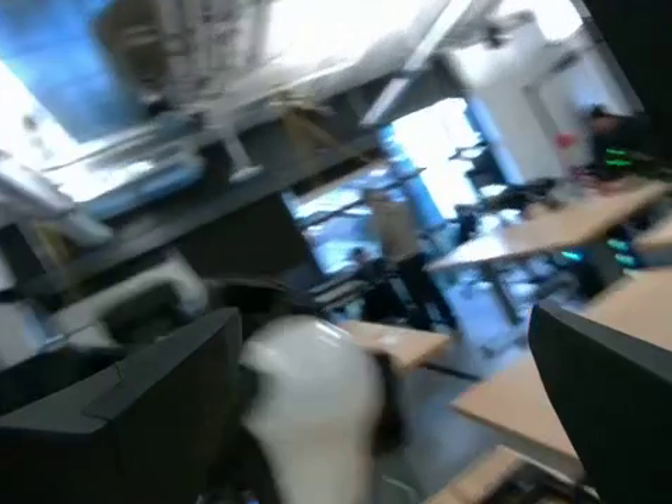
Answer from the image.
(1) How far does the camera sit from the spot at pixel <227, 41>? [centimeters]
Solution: 375.8
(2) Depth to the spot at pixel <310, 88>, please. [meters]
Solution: 4.904
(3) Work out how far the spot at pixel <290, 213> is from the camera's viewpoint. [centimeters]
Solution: 505.9
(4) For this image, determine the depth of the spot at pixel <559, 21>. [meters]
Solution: 4.707
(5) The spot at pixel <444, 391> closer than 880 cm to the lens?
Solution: Yep
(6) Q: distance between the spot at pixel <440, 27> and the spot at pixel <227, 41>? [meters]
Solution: 2.218
